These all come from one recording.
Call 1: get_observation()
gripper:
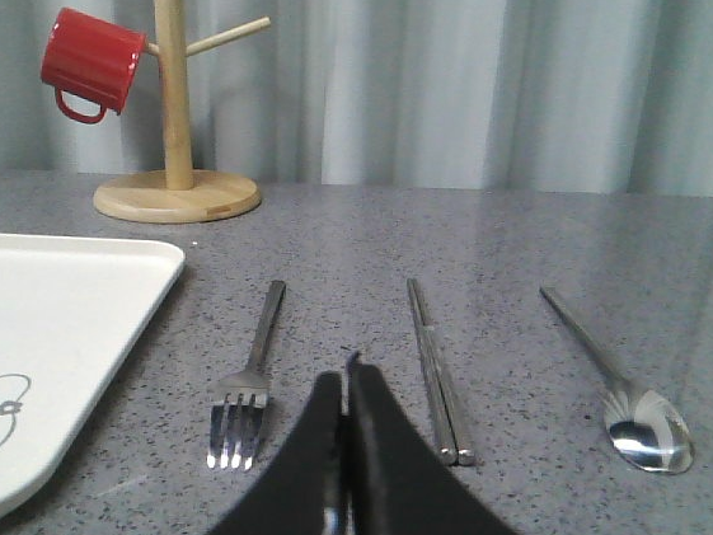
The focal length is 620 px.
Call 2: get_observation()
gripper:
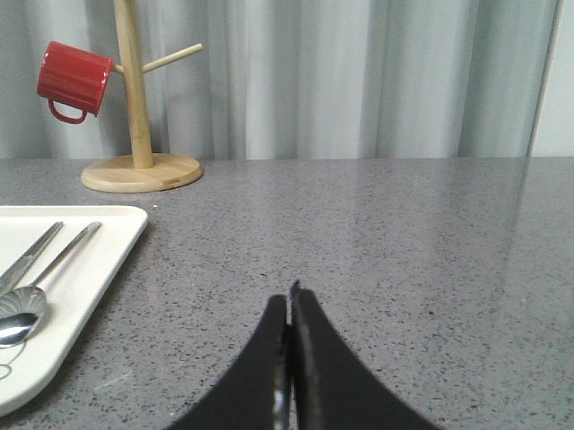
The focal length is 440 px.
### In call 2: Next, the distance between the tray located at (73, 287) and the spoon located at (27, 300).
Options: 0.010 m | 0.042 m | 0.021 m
0.042 m

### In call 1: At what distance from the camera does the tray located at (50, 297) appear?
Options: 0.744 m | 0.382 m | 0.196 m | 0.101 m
0.382 m

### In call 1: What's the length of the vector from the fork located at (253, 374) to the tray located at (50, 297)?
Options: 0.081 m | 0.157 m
0.157 m

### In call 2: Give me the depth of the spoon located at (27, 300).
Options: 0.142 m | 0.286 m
0.286 m

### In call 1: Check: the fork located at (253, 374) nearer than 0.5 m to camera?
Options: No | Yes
Yes

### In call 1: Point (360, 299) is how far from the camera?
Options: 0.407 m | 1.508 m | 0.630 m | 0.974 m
0.407 m

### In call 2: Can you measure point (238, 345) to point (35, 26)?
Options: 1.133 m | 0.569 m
0.569 m

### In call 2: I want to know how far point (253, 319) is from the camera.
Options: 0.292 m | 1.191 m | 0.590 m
0.292 m

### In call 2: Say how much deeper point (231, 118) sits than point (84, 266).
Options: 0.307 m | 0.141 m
0.307 m

